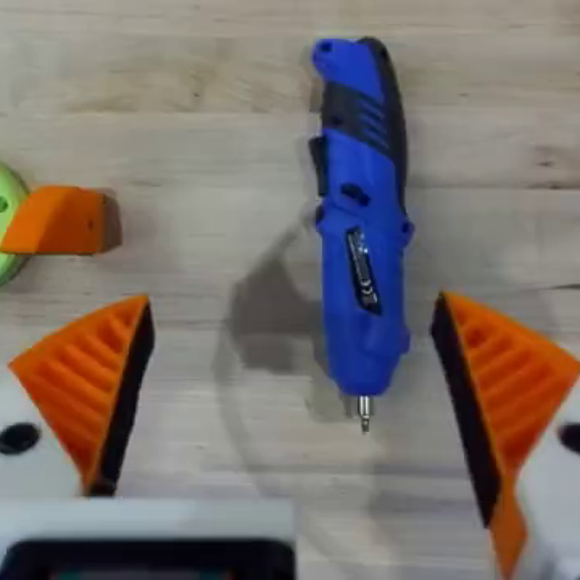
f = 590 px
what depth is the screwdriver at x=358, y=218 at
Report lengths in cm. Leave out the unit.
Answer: 32.3
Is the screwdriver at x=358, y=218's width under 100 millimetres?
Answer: yes
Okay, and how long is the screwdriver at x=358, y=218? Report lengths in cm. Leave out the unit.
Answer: 20.0
